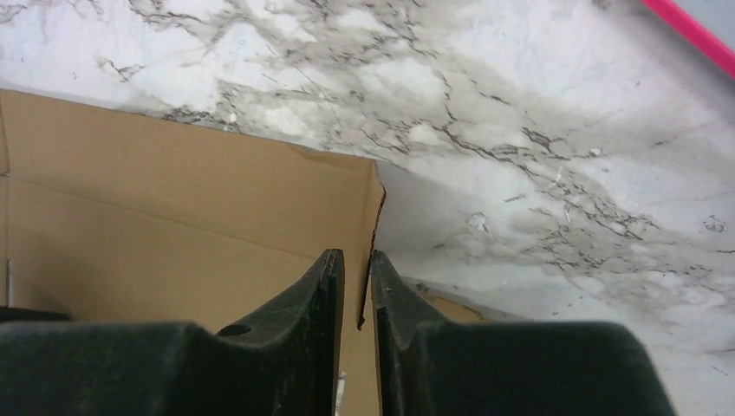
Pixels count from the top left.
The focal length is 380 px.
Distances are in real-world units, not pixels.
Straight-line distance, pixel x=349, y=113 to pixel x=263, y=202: 6.8 cm.
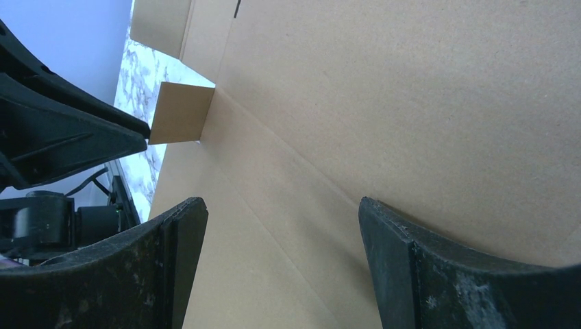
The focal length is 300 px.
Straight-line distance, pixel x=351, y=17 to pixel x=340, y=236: 12.2 cm.
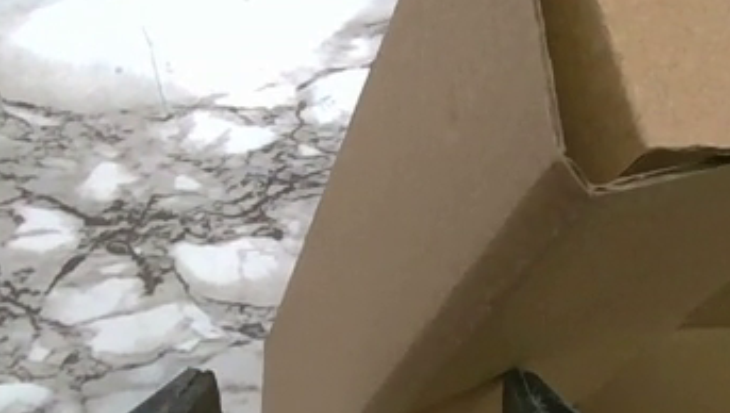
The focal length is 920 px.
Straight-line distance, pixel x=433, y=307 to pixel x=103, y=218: 16.7 cm.
